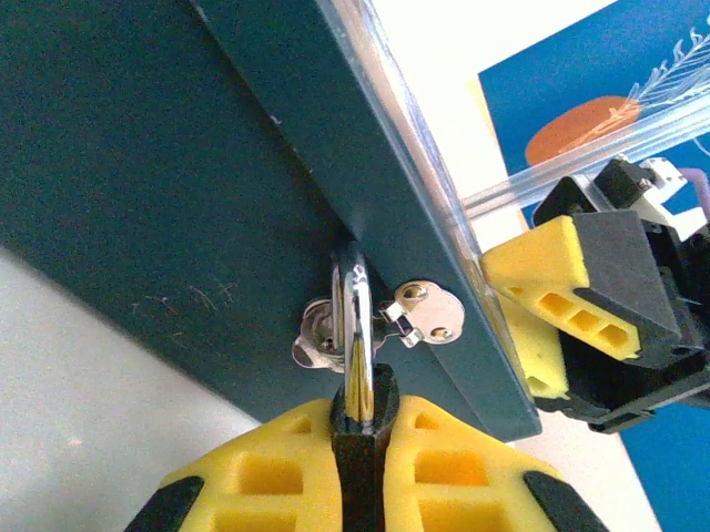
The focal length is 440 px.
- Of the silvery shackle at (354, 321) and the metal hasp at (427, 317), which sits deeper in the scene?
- That would be the metal hasp.
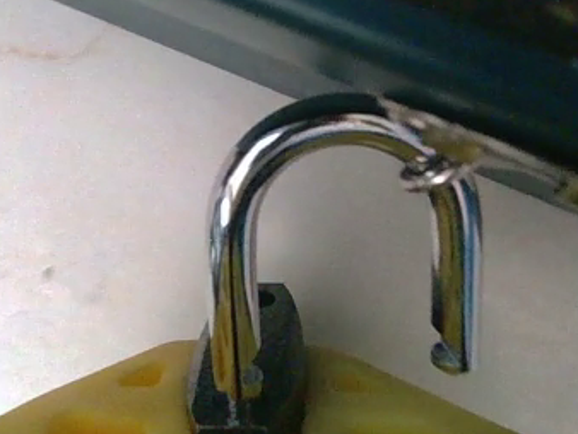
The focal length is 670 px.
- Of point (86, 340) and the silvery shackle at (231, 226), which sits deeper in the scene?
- That would be point (86, 340).
